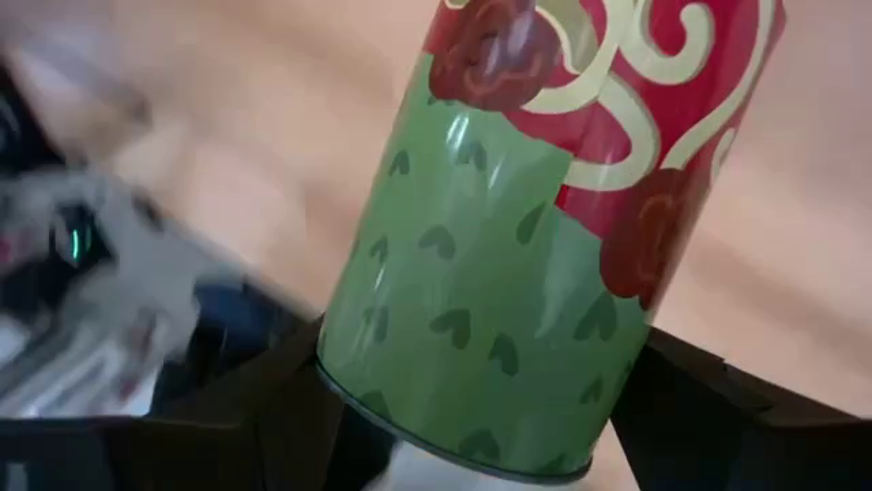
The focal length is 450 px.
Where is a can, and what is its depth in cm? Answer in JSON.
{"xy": [574, 104], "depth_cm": 6.4}
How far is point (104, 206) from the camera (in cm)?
62.9
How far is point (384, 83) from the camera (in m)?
0.24
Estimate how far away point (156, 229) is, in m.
0.57
